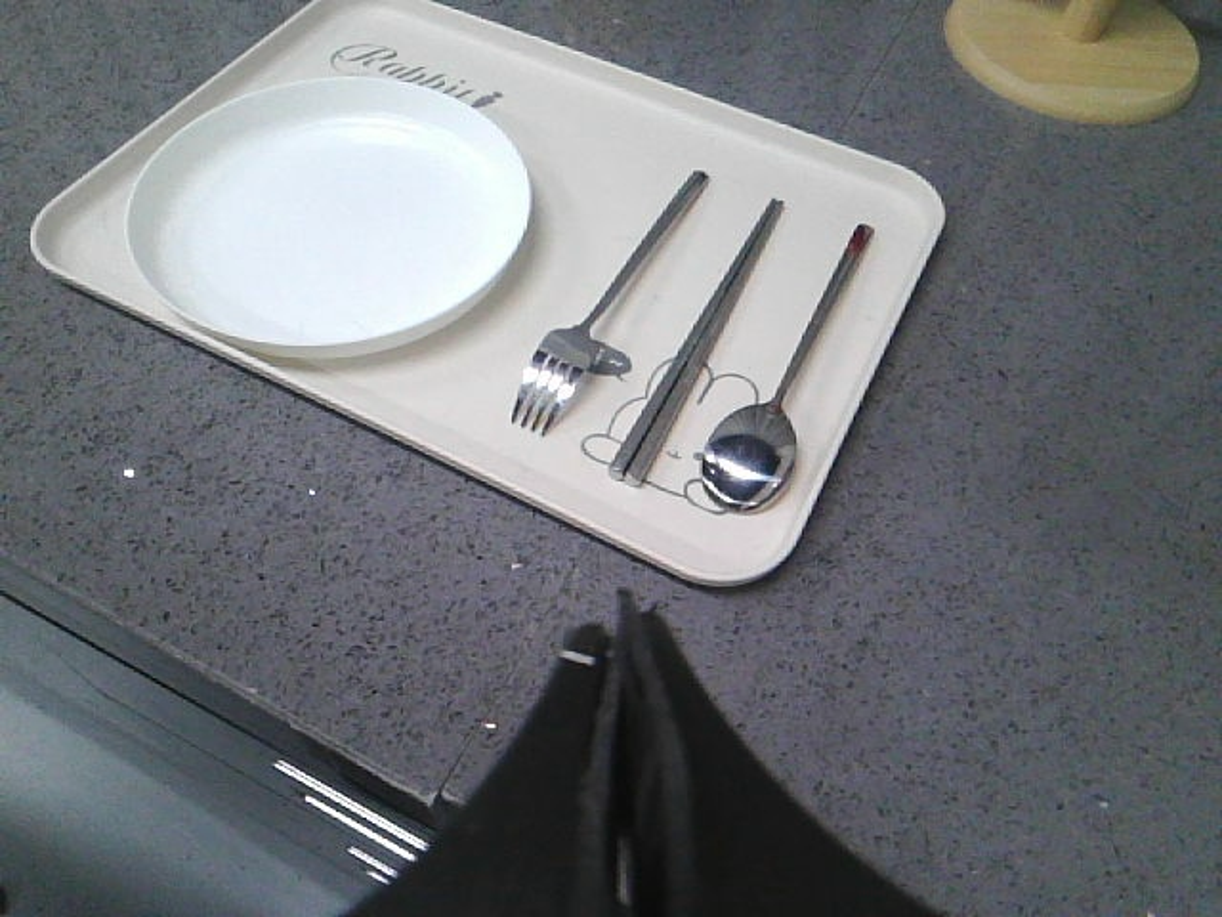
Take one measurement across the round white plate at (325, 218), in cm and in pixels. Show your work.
True size ≈ 18.3 cm
Opposite edges: (128, 233), (529, 202)
Size in pixels = √((529 - 128)² + (233 - 202)²) = 402 px
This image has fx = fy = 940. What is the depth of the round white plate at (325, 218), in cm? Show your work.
Distance = focal length × true size / size in pixels = 940 × 18.3 / 402 = 42.8 cm
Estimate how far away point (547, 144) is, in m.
0.501
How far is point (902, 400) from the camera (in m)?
0.416
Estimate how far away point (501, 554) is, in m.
0.365
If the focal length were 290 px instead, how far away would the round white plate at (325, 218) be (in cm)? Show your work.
Distance = focal length × true size / size in pixels = 290 × 18.3 / 402 = 13.2 cm
